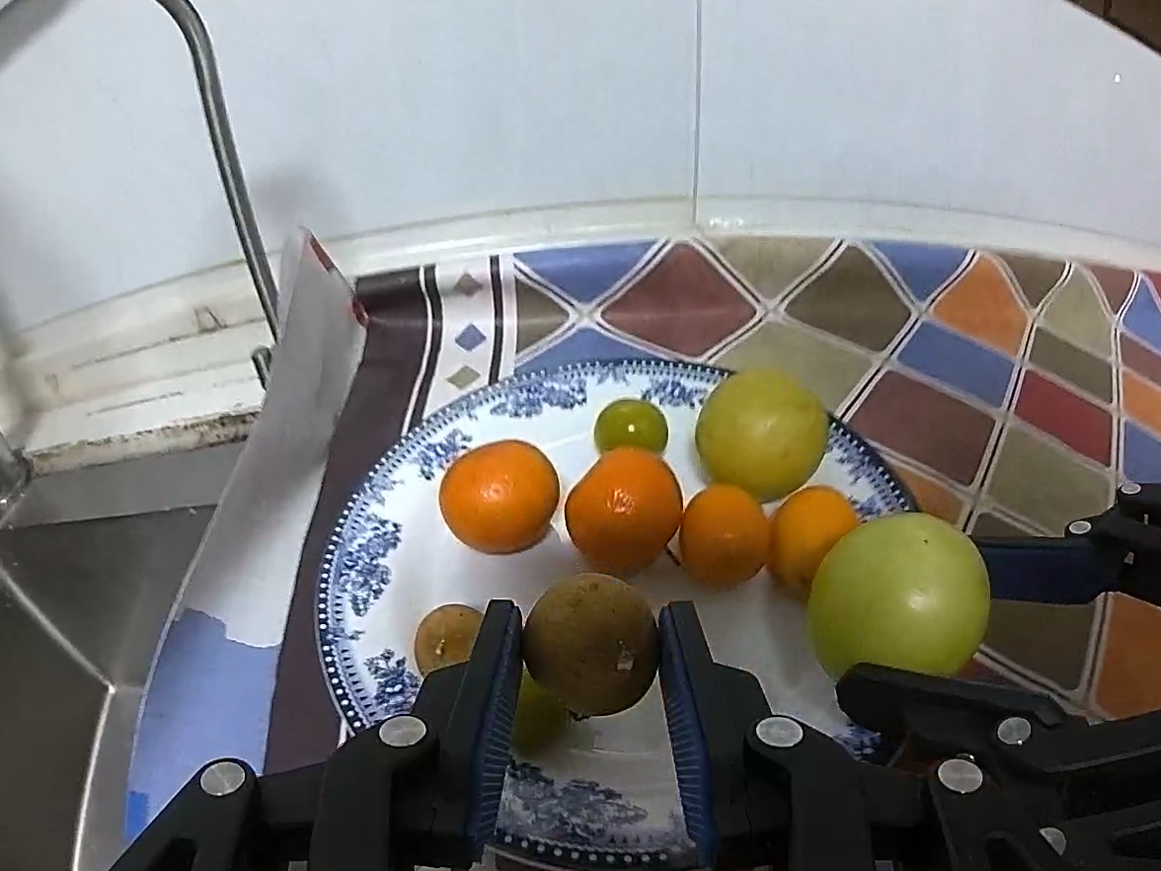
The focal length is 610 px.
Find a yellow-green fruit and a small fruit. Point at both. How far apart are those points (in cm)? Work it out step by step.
Yellow-green fruit: at (763, 424), depth ≈ 20.8 cm
Small fruit: at (500, 491), depth ≈ 20.0 cm
Gap in the image plane ≈ 9.4 cm
Depth gap = 20.8 − 20.0 = 0.8 cm
Straight-line distance = √(gap in the image plane² + depth gap²) = √(9.4² + 0.8²) = 9.4 cm
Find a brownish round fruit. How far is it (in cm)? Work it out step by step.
Location: (587, 629)
Edges: (540, 598), (648, 688)
Size in pixels = √((648 − 540)² + (688 − 598)²) = 141 px
Actual size ≈ 2.7 cm
Depth = focal length × actual size ÷ size in pixels = 610 × 2.7 ÷ 141 = 11.7 cm
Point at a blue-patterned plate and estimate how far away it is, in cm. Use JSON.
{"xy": [593, 803], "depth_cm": 14.4}
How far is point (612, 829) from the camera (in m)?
0.137
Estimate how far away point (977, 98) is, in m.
0.288
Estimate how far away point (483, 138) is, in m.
0.293
